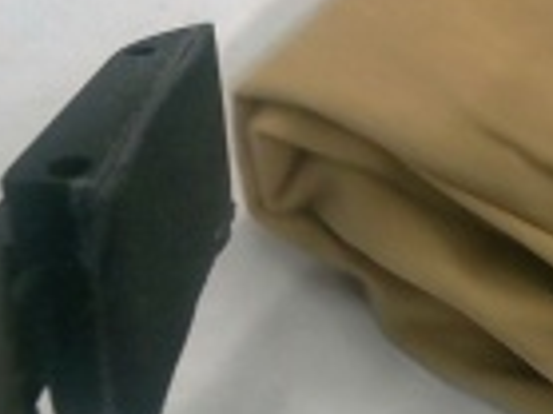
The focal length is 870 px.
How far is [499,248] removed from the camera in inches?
5.48

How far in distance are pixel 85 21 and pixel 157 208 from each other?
3.74 inches

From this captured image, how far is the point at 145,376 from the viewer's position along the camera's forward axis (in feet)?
0.289

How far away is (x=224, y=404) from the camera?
0.143 metres

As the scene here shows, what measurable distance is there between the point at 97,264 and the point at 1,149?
88 millimetres

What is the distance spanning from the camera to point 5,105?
164 millimetres

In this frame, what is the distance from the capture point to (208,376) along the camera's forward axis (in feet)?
0.476

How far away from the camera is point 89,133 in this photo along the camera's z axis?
3.41 inches

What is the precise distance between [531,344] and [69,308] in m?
0.082

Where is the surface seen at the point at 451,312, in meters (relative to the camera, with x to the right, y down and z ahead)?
(0.030, 0.018, 0.147)

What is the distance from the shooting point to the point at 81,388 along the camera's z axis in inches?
3.29

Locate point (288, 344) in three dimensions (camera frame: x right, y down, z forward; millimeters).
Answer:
(3, 23, 148)

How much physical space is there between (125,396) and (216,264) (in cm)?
6.9

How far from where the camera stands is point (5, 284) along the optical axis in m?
0.075

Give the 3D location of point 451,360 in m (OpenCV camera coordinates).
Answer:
(0.031, 0.026, 0.148)

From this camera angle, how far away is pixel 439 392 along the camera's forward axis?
14.7 centimetres
